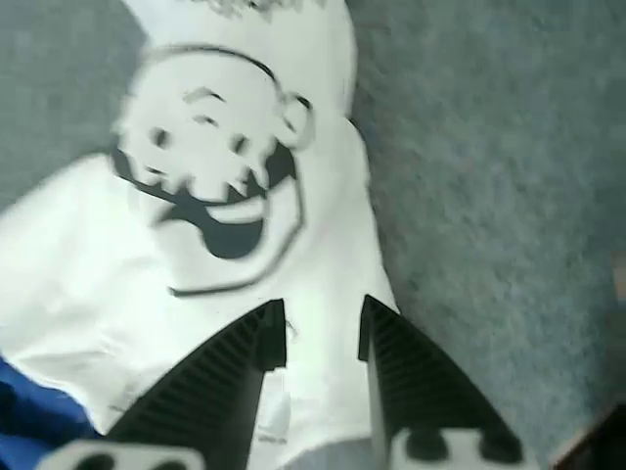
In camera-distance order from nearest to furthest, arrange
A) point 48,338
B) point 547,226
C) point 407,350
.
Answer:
point 407,350, point 547,226, point 48,338

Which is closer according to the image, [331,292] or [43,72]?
[331,292]

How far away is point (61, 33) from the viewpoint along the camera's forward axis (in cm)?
28.1

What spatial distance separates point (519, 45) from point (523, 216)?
0.313ft

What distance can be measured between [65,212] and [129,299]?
6.7cm

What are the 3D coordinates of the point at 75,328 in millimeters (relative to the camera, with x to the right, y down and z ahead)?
(-146, 57, 275)

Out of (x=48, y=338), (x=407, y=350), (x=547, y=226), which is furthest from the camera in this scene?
(x=48, y=338)

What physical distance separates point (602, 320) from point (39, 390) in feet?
1.081

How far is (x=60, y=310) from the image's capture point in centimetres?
27.5

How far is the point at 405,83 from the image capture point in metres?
0.255

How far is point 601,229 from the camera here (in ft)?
0.803

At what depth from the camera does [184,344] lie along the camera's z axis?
26.6cm

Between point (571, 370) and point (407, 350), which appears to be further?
point (571, 370)

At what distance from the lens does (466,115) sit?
252 mm

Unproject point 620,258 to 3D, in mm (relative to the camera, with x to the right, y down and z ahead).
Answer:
(171, 12, 244)

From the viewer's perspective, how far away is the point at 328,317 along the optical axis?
0.844 feet

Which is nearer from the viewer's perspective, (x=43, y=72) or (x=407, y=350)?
(x=407, y=350)

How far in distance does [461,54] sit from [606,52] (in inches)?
3.06

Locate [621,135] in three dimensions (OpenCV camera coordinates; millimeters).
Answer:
(170, -55, 241)

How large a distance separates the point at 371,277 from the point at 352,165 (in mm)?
65

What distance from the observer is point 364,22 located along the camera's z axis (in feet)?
0.844

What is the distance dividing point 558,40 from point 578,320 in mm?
156

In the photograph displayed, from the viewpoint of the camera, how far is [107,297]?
0.273 metres
